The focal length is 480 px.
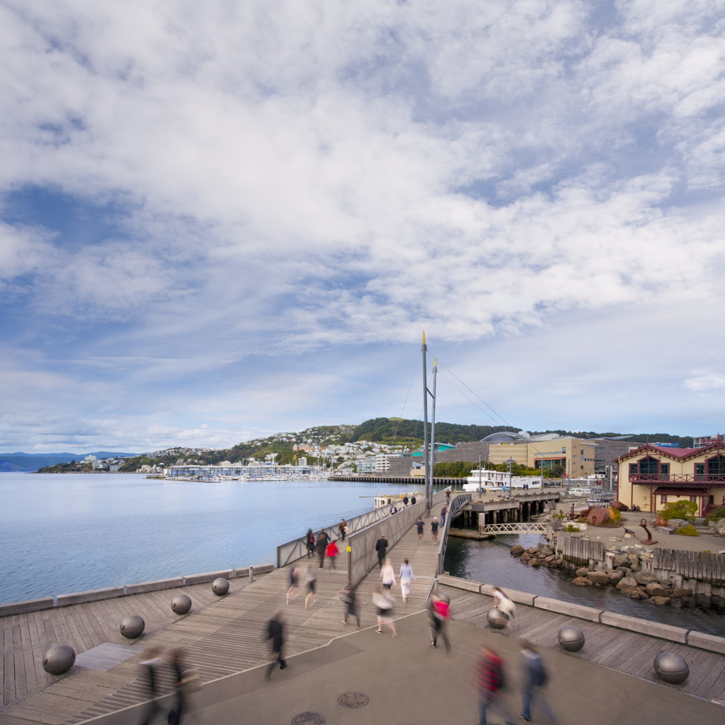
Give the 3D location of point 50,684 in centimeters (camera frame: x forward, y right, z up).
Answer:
(1080, -701, -724)

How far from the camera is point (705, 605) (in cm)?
2617

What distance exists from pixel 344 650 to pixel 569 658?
18.2ft

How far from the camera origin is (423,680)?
34.7ft

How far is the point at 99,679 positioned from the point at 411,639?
24.9 feet

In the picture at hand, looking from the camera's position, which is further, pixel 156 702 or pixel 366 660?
pixel 366 660

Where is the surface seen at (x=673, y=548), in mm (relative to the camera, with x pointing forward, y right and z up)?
(31219, 20237, -12116)

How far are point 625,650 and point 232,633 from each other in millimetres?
10572

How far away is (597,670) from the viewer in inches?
436

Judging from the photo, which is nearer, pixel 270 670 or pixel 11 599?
pixel 270 670

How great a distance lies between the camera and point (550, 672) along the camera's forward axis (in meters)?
10.9

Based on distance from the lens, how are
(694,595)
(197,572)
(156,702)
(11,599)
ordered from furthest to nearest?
(197,572) → (11,599) → (694,595) → (156,702)

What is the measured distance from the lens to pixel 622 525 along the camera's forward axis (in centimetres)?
4188

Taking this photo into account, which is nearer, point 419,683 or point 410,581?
point 419,683

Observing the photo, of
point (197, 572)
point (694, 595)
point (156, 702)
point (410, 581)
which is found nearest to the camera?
point (156, 702)

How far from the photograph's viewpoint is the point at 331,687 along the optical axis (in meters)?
10.2

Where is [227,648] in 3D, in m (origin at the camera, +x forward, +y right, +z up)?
(12.73, -3.57, -7.57)

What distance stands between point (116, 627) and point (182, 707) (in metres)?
7.58

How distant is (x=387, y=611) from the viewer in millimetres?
13797

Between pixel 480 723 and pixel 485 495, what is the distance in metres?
70.2

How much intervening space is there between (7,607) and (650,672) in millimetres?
18429

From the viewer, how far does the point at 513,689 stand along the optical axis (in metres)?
10.2

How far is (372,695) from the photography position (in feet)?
32.4
